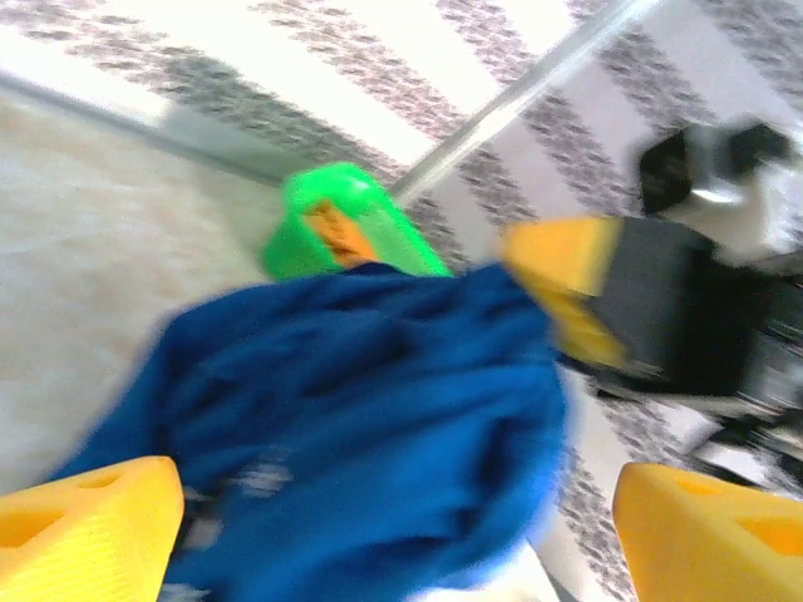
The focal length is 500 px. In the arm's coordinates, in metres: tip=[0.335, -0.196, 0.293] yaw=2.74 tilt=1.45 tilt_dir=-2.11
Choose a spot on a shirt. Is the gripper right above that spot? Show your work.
Shirt: at (378, 401)
Going straight down, the gripper lands: below the picture
Offset right in the picture ≈ 0.026 m
Offset up in the picture ≈ 0.059 m
Picture right, in the arm's axes = (cos(yaw), sin(yaw)) = (cos(2.74), sin(2.74)) = (-0.920, 0.391)
Picture up, in the arm's axes = (-sin(yaw), cos(yaw)) = (-0.391, -0.920)
Move = offset right × picture right + offset up × picture up = 0.026 × (-0.920, 0.391) + 0.059 × (-0.391, -0.920) = (-0.047, -0.044) m
New position = tip + move = (0.335, -0.196) + (-0.047, -0.044) = (0.288, -0.240) m
Distance to move = √((-0.047)² + (-0.044)²) = 0.064 m
Lined up (within 0.02 m)? 0.064 ≥ 0.02, so no
